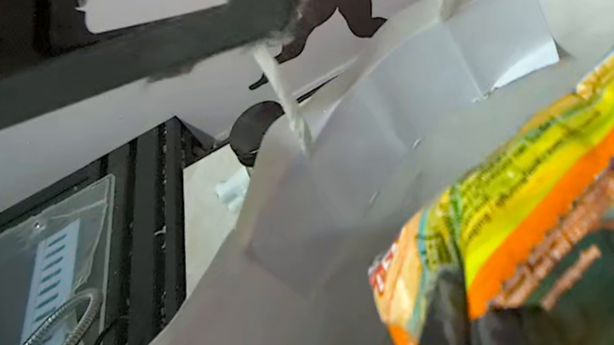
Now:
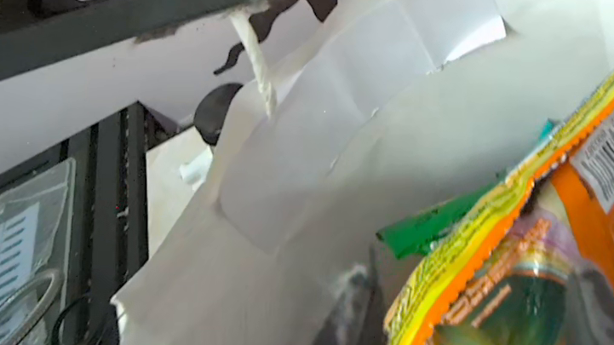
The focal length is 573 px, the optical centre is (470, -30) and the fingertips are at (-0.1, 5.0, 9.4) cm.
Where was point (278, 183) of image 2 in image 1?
[314, 222]
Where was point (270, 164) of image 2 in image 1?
[305, 203]
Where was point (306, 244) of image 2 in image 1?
[344, 286]
